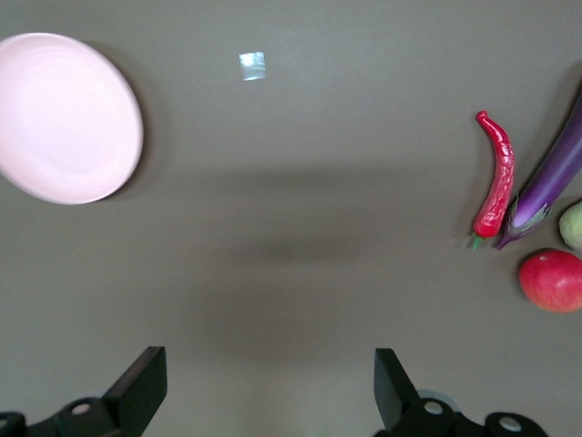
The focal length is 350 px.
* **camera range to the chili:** 44.0 cm
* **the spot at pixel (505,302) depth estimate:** 51.0 cm
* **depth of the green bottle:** not found
